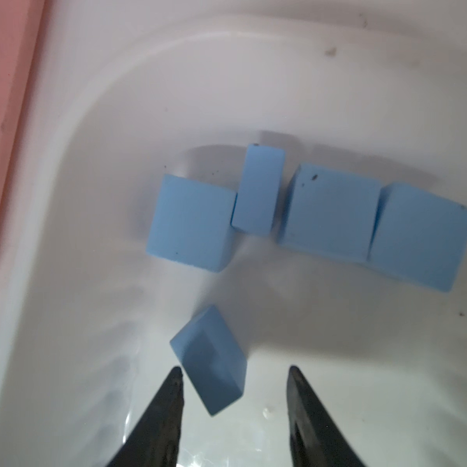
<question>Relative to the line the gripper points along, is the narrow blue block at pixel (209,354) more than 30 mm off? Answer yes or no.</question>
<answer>No</answer>
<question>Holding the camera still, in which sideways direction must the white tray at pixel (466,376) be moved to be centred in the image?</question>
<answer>left</answer>
